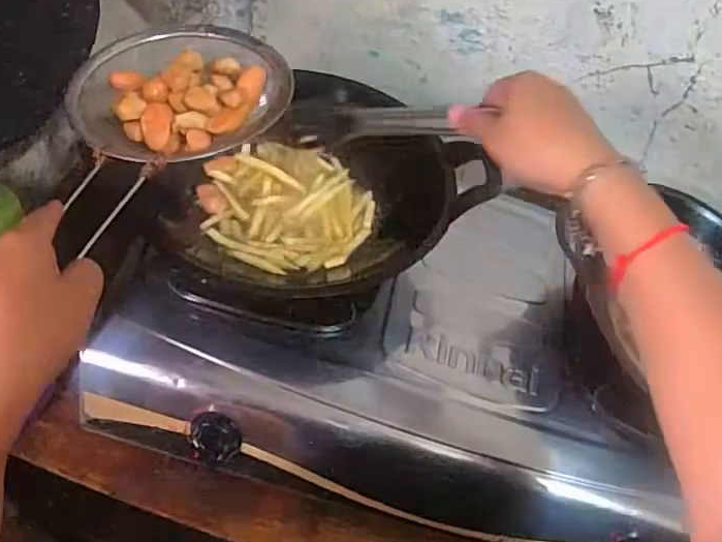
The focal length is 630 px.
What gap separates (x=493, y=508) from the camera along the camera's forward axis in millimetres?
543

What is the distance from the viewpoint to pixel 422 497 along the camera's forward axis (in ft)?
1.776

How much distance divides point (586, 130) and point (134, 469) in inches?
20.25

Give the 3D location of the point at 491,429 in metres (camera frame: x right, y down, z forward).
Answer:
(0.121, 0.137, 0.556)

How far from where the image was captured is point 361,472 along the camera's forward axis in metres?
0.540

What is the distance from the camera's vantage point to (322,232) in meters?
0.587

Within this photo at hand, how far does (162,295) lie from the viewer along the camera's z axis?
564 millimetres

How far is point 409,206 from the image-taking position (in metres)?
0.589

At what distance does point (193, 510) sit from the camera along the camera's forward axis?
1.857 ft

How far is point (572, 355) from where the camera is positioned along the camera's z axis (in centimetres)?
60.7

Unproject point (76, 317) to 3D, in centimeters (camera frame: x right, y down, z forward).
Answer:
(-14.9, 2.1, 30.9)

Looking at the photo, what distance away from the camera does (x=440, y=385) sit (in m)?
0.559

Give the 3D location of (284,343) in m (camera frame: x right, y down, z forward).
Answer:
(-0.068, 0.064, 0.556)
